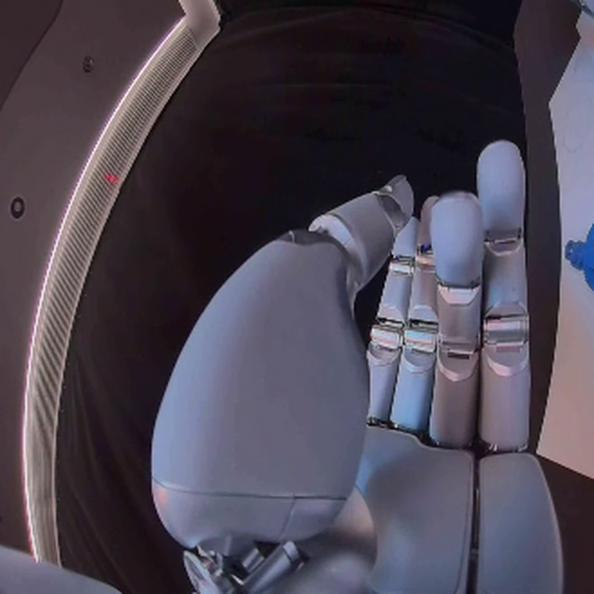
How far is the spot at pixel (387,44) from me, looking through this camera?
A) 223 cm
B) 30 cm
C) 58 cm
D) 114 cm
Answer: C)
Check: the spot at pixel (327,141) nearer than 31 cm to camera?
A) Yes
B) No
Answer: B)
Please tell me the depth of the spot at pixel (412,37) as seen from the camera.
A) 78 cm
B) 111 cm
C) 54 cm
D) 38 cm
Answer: C)
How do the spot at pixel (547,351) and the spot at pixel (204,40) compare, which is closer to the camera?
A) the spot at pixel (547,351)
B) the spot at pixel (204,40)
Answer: A)
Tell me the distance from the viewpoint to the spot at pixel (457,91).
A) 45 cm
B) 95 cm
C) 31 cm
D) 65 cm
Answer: A)
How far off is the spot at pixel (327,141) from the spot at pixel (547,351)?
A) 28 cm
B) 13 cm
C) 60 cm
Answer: C)
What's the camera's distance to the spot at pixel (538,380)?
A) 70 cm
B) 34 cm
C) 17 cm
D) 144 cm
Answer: C)
